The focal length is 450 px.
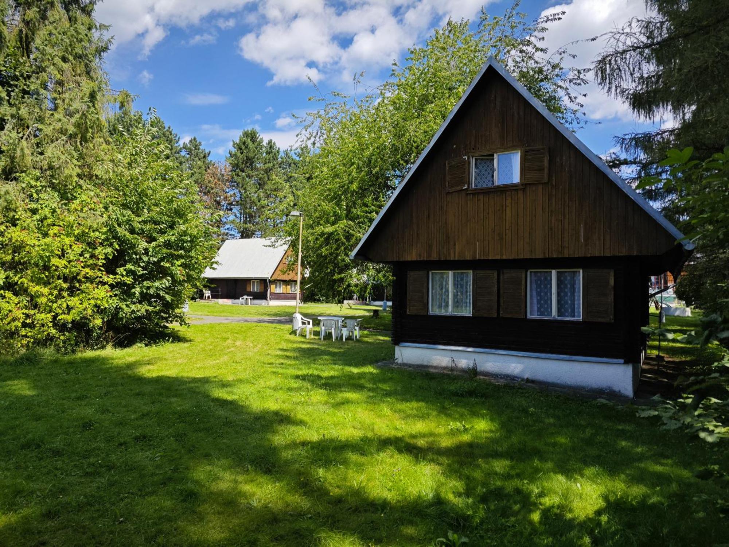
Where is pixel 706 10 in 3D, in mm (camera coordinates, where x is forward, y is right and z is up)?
(9984, 7527, 5786)

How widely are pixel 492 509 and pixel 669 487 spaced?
7.47ft

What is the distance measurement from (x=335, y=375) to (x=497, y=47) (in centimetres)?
2000

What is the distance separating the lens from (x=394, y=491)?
514cm

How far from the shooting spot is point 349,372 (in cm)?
1186

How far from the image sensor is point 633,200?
9.56 m

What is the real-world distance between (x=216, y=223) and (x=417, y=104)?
48.5 m

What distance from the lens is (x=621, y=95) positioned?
508 inches

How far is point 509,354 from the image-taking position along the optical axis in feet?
37.4

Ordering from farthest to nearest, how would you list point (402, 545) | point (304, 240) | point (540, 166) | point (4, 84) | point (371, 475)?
point (304, 240) → point (4, 84) → point (540, 166) → point (371, 475) → point (402, 545)

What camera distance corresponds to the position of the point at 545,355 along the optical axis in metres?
10.9

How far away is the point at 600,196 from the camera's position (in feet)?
33.0

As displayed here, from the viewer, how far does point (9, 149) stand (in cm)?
1473

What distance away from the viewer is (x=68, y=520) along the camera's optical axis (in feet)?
14.3

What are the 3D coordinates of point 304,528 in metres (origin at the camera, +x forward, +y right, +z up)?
(4.34, -0.57, -2.44)

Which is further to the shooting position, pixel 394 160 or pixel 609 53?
pixel 394 160

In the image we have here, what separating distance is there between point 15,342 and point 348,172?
14442 mm

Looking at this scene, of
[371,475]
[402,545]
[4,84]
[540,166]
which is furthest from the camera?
[4,84]

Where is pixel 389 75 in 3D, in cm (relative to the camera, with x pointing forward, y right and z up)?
(2355, 130, 1028)

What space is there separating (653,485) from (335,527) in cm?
383

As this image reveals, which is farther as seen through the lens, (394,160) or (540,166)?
(394,160)

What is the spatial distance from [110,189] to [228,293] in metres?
34.9

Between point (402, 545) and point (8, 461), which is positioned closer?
point (402, 545)
